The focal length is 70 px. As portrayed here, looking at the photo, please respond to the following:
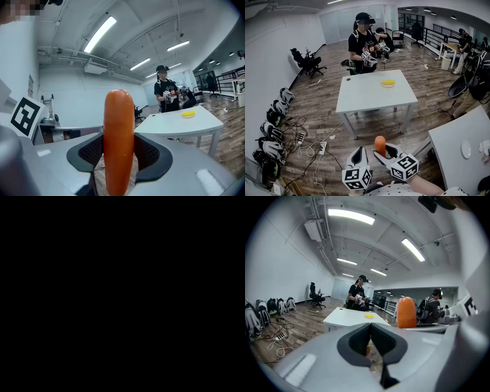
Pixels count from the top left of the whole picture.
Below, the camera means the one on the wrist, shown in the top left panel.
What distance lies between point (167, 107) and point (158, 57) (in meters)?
4.13

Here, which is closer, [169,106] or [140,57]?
[169,106]

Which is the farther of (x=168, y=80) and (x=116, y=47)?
(x=116, y=47)

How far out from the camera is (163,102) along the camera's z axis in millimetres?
1063

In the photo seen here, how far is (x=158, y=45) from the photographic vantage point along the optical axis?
2603 mm

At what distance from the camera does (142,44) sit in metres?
2.39

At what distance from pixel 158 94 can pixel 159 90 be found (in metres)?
0.07

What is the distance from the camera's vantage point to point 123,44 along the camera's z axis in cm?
220.1

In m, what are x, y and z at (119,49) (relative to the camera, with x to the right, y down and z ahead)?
(-0.098, -2.014, 2.386)

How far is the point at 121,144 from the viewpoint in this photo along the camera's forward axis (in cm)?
8.0

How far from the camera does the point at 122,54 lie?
2.82 m

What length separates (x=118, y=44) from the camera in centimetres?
209.1

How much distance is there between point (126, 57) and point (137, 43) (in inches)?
37.59

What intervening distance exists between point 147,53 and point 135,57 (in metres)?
0.69

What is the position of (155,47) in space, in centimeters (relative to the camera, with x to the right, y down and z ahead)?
(168.1, -258.0, 268.5)

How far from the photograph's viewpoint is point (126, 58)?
3.16 m

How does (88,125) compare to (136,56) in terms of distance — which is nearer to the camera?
(88,125)
